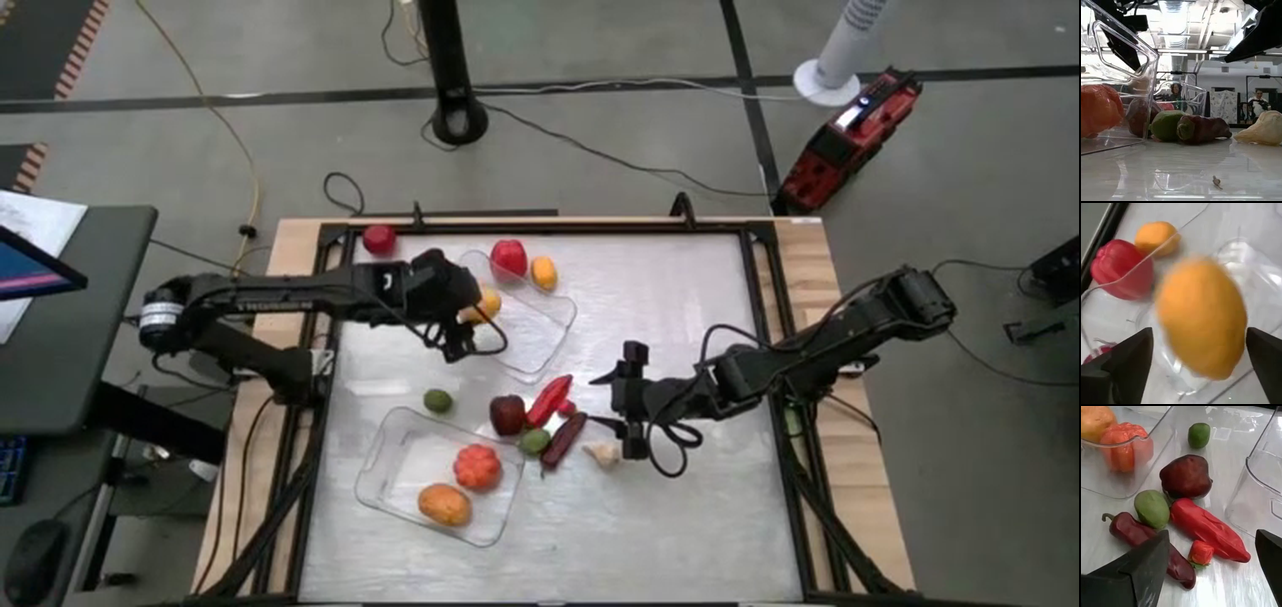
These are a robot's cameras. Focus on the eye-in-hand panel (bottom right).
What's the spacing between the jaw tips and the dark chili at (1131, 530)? 13.4cm
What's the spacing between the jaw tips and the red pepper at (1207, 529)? 13.1cm
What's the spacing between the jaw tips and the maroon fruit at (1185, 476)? 15.1cm
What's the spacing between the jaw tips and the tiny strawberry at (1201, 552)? 11.9cm
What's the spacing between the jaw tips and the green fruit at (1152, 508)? 13.6cm
